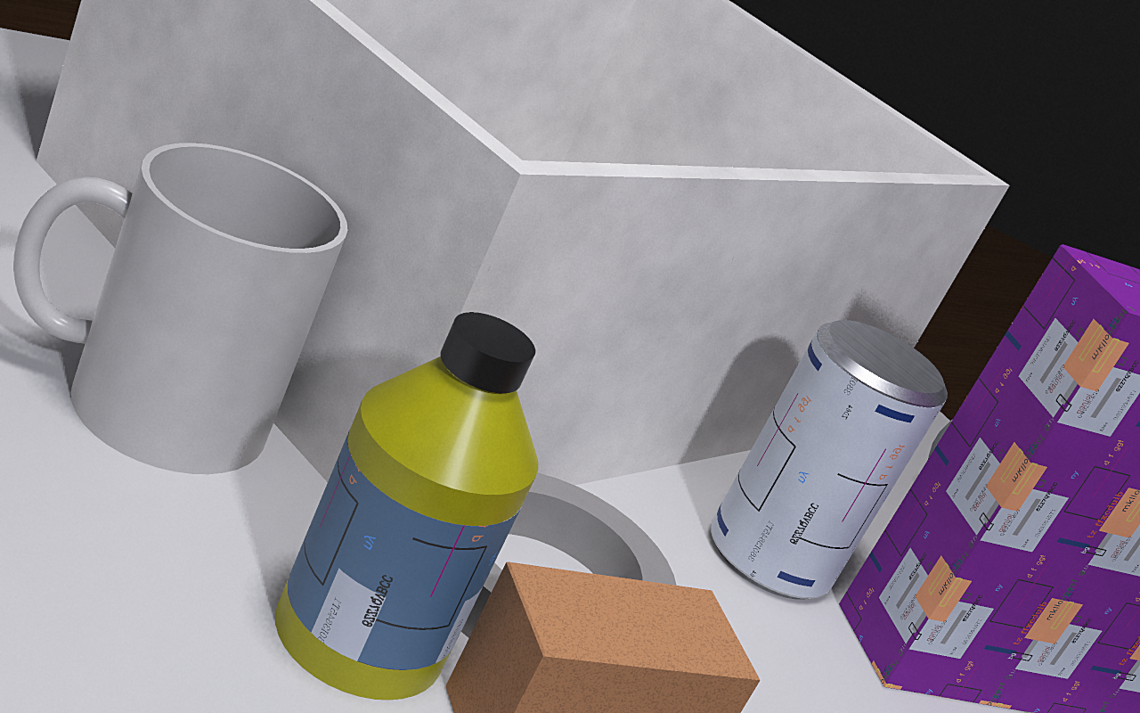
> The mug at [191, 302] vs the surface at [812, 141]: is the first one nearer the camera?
yes
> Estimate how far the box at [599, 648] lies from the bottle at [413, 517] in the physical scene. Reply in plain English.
Between the bottle at [413, 517] and the box at [599, 648], the distance is 7.9 cm.
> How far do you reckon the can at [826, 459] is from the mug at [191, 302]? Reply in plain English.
The Euclidean distance from the can at [826, 459] to the mug at [191, 302] measures 28.9 cm.
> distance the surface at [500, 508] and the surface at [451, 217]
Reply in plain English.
The distance from the surface at [500, 508] to the surface at [451, 217] is 12.9 cm.
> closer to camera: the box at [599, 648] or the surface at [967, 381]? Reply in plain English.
Of the box at [599, 648] and the surface at [967, 381], nearest the camera position is the box at [599, 648].
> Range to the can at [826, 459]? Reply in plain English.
The can at [826, 459] sits 70.3 cm from the camera.
